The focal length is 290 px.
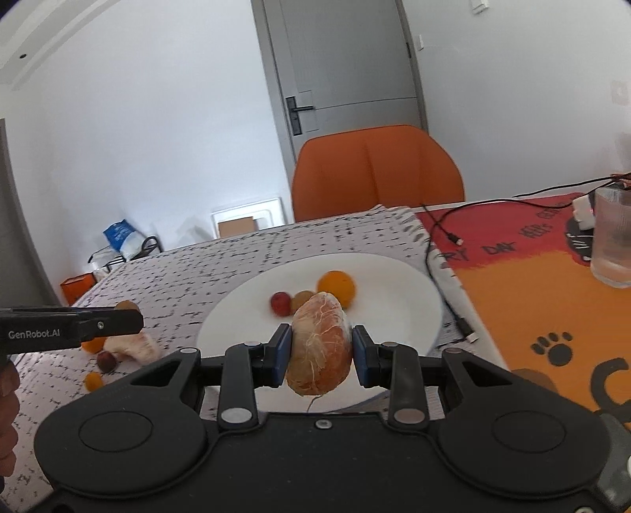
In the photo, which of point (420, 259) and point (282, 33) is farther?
point (282, 33)

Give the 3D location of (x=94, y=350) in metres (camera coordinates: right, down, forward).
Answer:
(-0.297, 0.117, 0.282)

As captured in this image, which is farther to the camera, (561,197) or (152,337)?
(561,197)

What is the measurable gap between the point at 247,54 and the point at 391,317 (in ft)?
5.799

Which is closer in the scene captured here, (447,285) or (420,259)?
(447,285)

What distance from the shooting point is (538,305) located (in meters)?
0.235

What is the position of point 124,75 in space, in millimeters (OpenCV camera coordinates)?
(-1351, -1254, 1351)

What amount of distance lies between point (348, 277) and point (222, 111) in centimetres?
166.9

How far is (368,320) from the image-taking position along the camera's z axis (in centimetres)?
26.0

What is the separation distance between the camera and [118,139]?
5.085ft

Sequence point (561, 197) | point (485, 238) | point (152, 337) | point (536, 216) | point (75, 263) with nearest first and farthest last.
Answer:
point (152, 337) < point (485, 238) < point (536, 216) < point (561, 197) < point (75, 263)

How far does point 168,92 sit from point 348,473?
2.039m

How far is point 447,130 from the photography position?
1317 millimetres

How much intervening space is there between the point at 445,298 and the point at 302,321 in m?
0.183

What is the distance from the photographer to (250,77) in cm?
144.6

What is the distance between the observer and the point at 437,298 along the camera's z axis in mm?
216

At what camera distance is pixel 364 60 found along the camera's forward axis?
4.613 feet

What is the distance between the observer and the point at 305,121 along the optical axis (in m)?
1.563

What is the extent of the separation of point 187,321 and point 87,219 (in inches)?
90.17

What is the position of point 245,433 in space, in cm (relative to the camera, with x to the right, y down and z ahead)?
(-1.6, 3.5, 5.1)

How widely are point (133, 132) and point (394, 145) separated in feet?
5.723

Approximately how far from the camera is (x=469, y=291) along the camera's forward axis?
28.5 centimetres

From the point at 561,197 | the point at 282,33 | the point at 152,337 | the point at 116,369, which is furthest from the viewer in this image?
the point at 282,33
